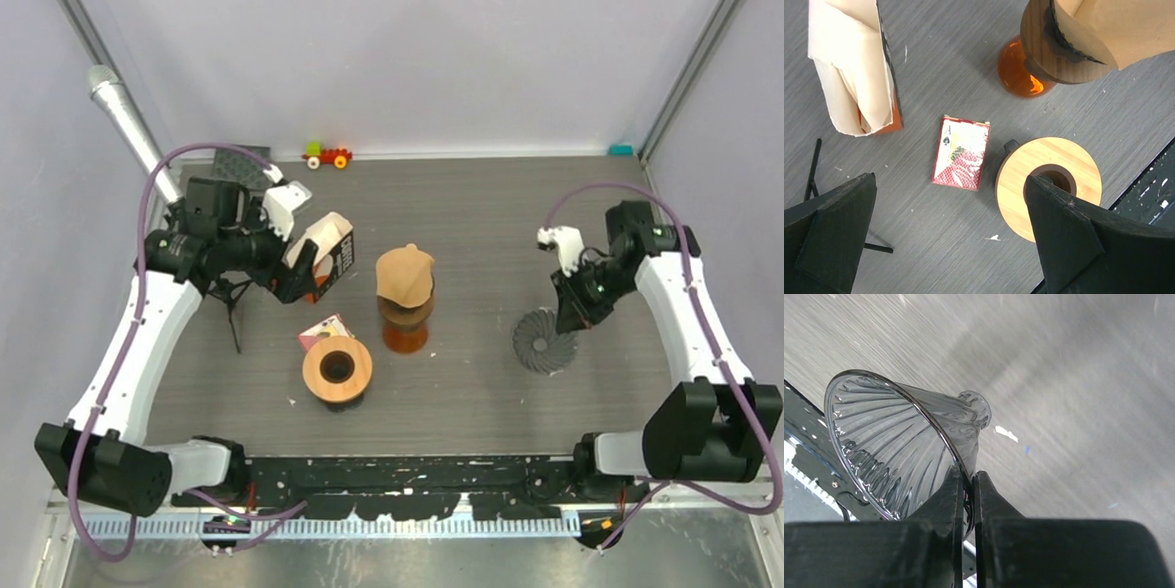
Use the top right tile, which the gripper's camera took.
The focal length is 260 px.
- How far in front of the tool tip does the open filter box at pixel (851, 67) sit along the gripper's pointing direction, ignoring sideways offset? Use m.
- 0.138 meters
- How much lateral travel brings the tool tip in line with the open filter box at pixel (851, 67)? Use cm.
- Left 9.6 centimeters
